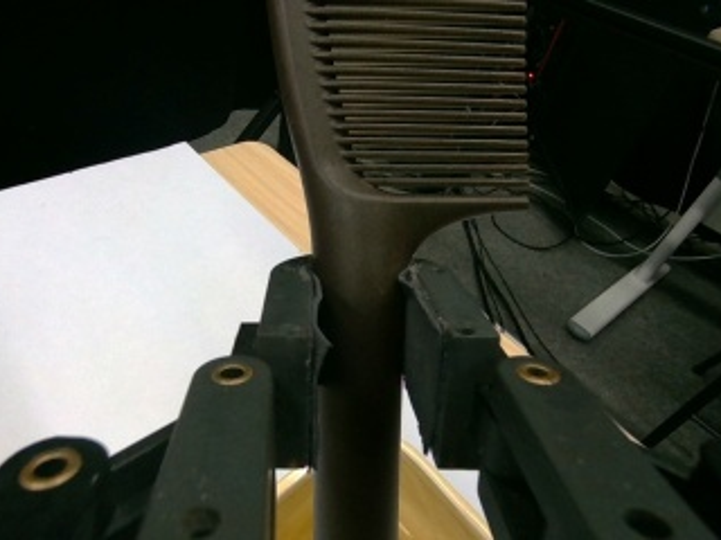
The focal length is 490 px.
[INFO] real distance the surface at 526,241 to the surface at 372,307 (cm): 160
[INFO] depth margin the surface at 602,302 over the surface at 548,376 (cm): 134
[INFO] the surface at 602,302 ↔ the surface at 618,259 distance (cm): 29
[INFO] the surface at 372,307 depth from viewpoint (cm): 10
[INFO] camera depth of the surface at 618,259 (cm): 163
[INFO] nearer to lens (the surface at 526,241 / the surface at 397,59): surface at 397,59
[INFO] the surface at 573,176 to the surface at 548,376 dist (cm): 166
